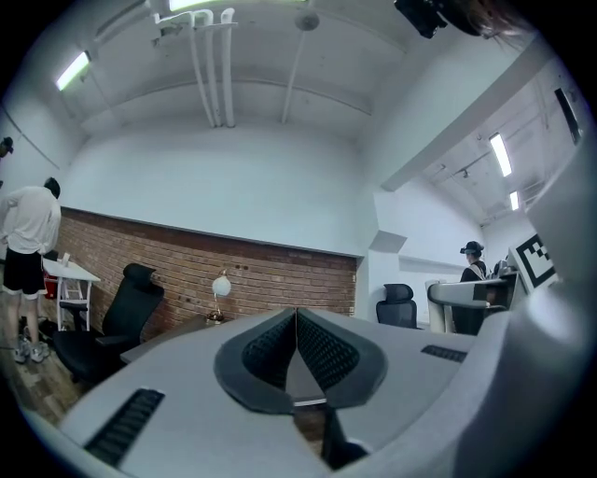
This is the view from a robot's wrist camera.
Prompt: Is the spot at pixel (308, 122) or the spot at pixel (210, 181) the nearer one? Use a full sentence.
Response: Between the spot at pixel (308, 122) and the spot at pixel (210, 181), the one more in the foreground is the spot at pixel (210, 181).

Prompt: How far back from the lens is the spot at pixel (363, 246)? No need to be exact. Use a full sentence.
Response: The spot at pixel (363, 246) appears at a camera distance of 1.3 meters.

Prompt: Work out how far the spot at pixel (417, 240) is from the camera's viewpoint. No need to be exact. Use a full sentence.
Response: From the lens, the spot at pixel (417, 240) is about 1.5 meters away.

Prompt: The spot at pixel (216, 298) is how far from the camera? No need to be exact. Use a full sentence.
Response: Relative to the camera, the spot at pixel (216, 298) sits at a depth of 1.0 meters.

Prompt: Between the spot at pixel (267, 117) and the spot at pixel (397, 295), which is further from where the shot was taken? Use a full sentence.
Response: Comparing the spot at pixel (397, 295) with the spot at pixel (267, 117), the object at greater depth is the spot at pixel (267, 117).

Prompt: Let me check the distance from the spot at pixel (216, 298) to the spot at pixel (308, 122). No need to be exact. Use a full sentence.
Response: The direct distance between the spot at pixel (216, 298) and the spot at pixel (308, 122) works out to 2.4 meters.

